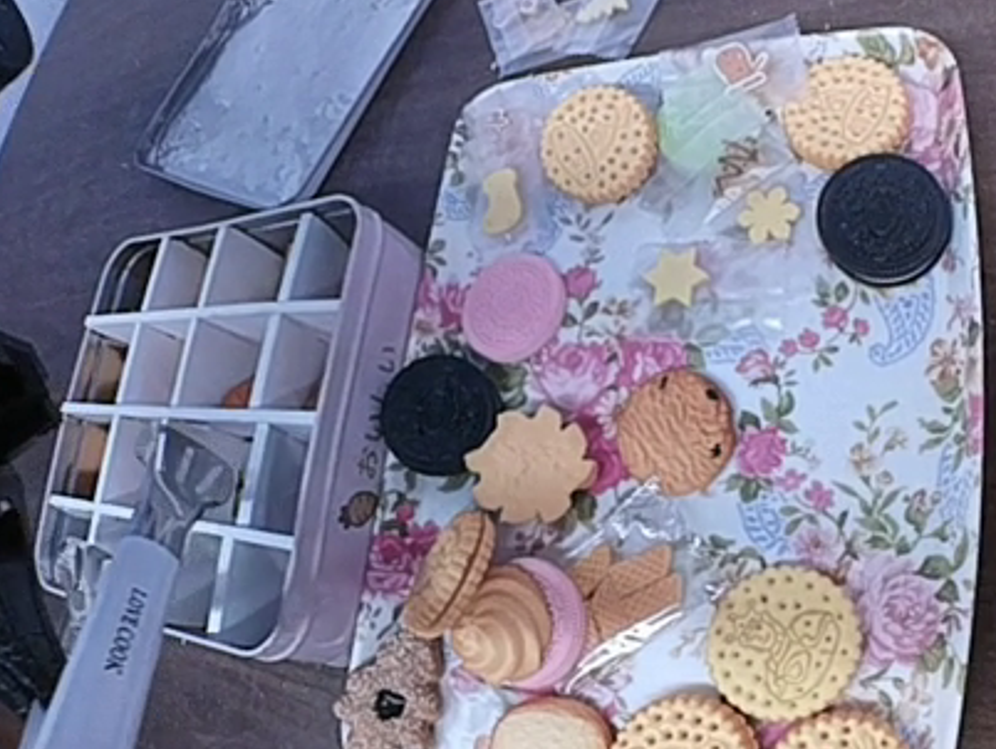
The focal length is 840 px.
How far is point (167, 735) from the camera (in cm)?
36.2
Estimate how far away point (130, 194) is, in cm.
52.5
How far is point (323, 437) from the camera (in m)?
0.294
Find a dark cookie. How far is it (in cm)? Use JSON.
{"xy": [439, 403], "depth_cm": 31.3}
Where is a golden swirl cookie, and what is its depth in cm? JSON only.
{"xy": [786, 628], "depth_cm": 23.7}
